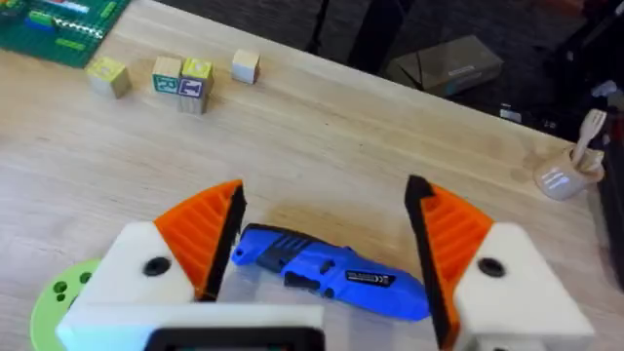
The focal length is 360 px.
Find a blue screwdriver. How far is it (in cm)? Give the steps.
Location: (331, 273)
Opposite edges: (327, 297), (343, 247)
Apparent size = √((343 - 327)² + (297 - 247)²) = 52 px
Real size ≈ 4.9 cm
Depth = focal length × real size / apparent size = 360 × 4.9 / 52 = 33.9 cm
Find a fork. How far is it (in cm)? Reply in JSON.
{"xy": [591, 127], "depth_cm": 45.0}
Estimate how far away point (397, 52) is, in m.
1.87
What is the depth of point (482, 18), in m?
2.21
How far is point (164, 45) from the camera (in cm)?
47.2
